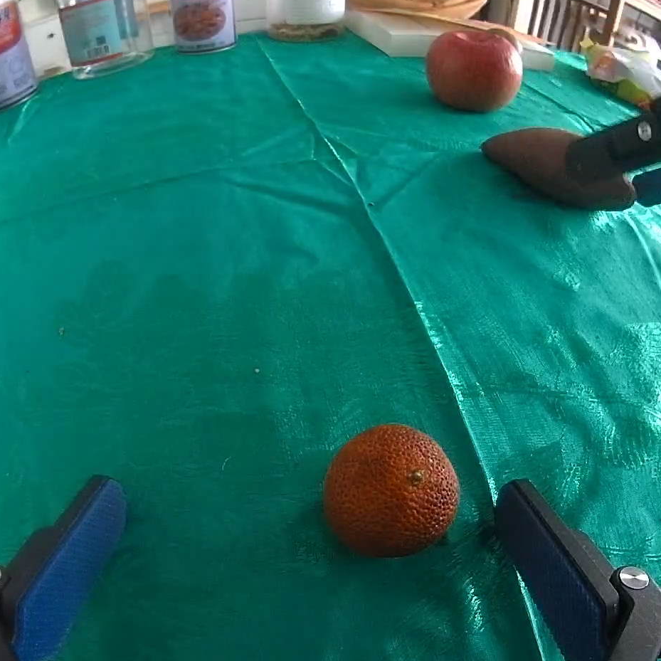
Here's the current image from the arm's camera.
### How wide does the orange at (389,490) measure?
Close to 1.2 inches.

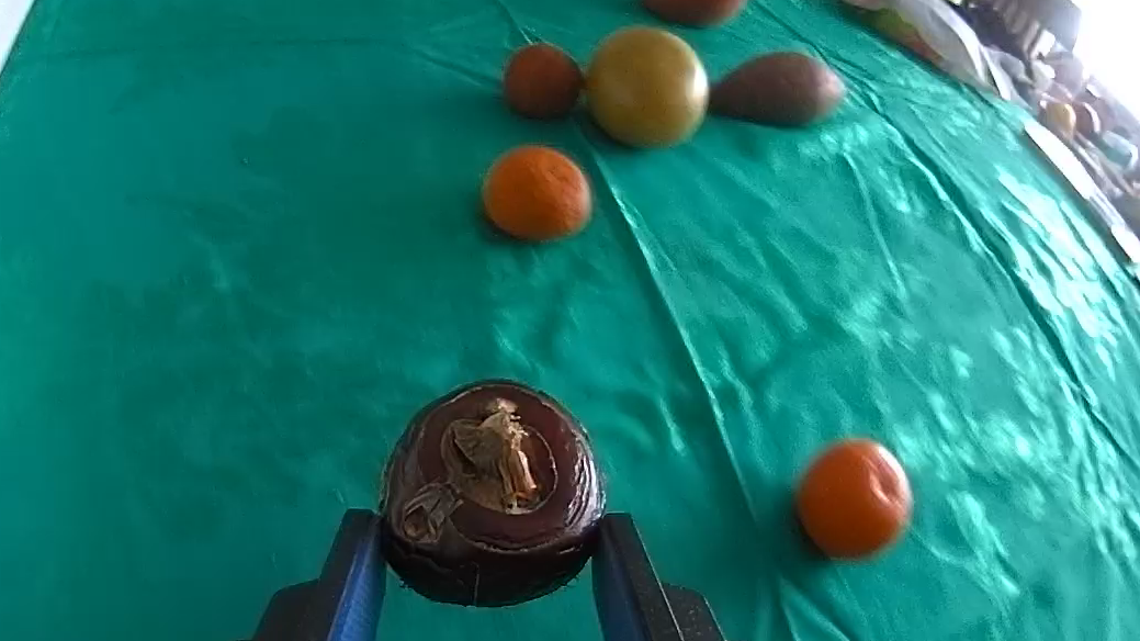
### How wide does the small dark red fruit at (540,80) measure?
Close to 1.2 inches.

